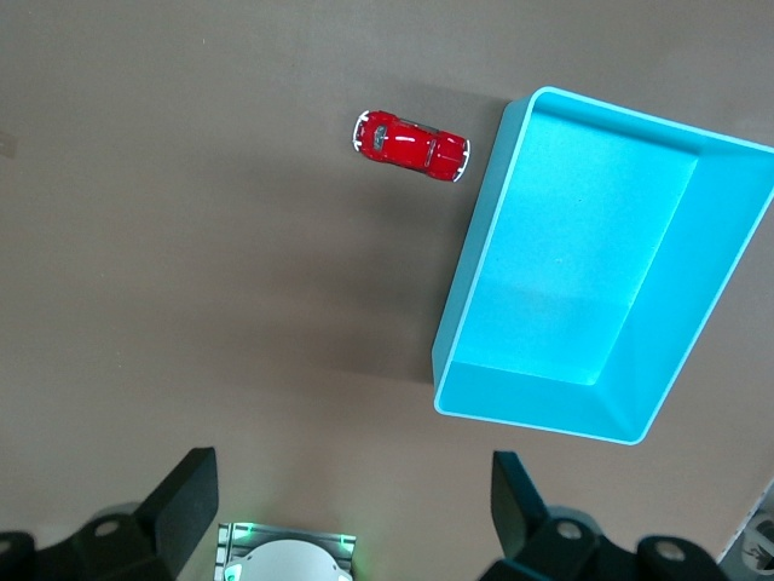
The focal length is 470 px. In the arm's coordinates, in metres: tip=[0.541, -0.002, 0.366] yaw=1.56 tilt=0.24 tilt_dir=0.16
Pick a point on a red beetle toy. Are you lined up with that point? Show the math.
Red beetle toy: pixel (411, 144)
Spot straight below the gripper: (361, 229)
Error right in the image ≈ 0.051 m
Error up in the image ≈ 0.090 m
Image right, in the arm's axes = (cos(yaw), sin(yaw)) = (cos(1.56), sin(1.56)) = (0.011, 1.000)
Image up, in the arm's axes = (-sin(yaw), cos(yaw)) = (-1.000, 0.011)
Move = error right * image right + error up * image up = 0.051 * (0.011, 1.000) + 0.090 * (-1.000, 0.011) = (-0.089, 0.052) m
New position = tip + move = (0.541, -0.002) + (-0.089, 0.052) = (0.452, 0.050) m
Distance to move = sqrt((-0.089)^2 + 0.052^2) = 0.103 m
Lined up (within 0.02 m)? 0.103 >= 0.02, so no
